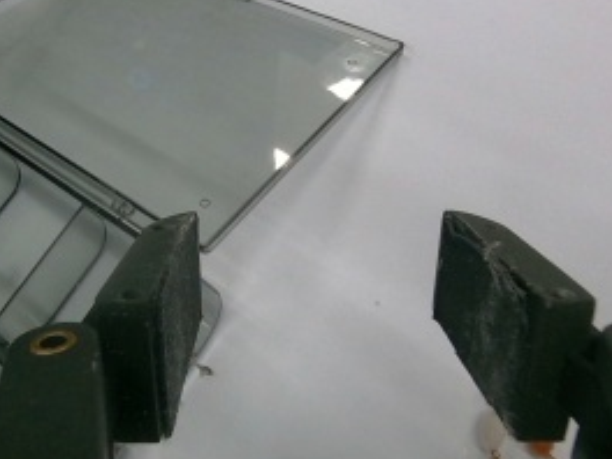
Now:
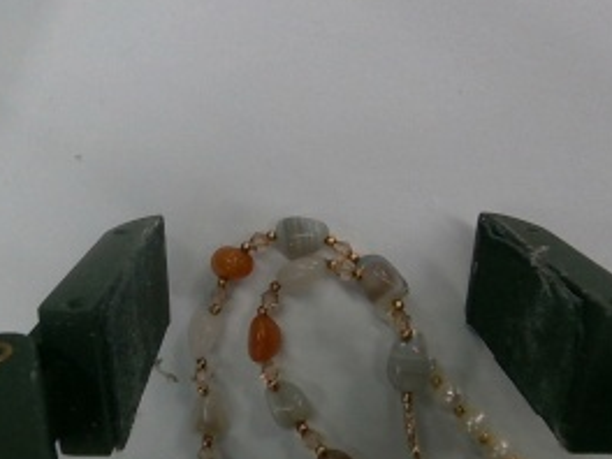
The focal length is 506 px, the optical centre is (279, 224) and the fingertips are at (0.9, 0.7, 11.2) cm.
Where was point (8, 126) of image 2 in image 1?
[323, 281]
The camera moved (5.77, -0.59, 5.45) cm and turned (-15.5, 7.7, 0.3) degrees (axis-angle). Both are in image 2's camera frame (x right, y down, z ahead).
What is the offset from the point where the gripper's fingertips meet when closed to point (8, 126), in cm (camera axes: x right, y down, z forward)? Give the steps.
Same point in image 1: (323, 281)
Lens distortion: small
Without the rotation = (323, 281) rotated by (15.5, -7.7, -0.3) degrees = (254, 143)
Shift in x = 254 − 8 = 246 px
Pixels from centre = 254 − 279 = -25 px
Depth = (focal length × move right − pixels from centre × move ahead) ÷ shift = (506 × 5.77 − (-25) × 5.45) ÷ 246 = (2919.62 − (-136.25)) ÷ 246 = 3055.87 ÷ 246 = 12.4 cm
Right of the camera = (x − centre x) × depth ÷ focal length = (8 − 279) × 12.4 ÷ 506 = -6.6 cm
Down from the camera = (y − centre y) × depth ÷ focal length = (126 − 224) × 12.4 ÷ 506 = -2.4 cm
From the fingertips = (right, down, depth) − fingertips = (-6.6, -2.4, 12.4) − (0.9, 0.7, 11.2) = (-7.5, -3.1, 1.2) cm
Would closing now pinch that exact spot? no
